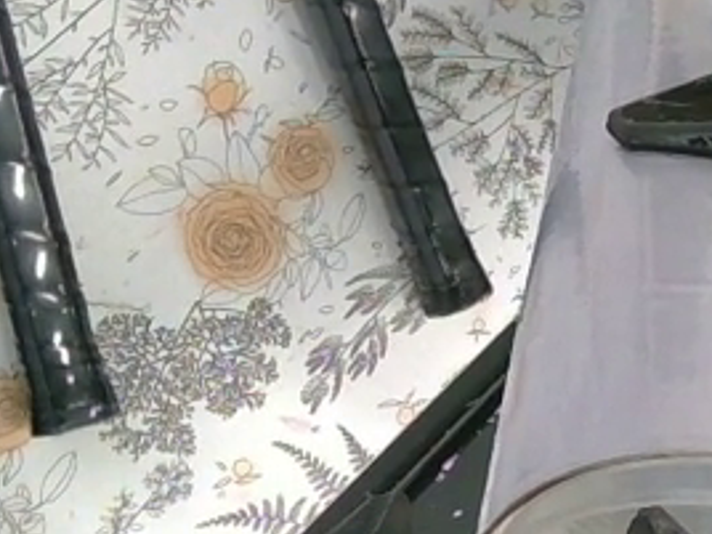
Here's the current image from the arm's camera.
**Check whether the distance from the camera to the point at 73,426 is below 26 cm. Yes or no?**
no

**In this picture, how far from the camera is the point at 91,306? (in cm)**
39.8 cm.

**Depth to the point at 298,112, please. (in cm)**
Somewhere near 42.7 cm.

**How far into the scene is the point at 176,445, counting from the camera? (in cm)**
Close to 40.9 cm.

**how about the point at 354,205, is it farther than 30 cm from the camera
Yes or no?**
yes

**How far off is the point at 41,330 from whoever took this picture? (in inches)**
Estimated at 14.5 in.

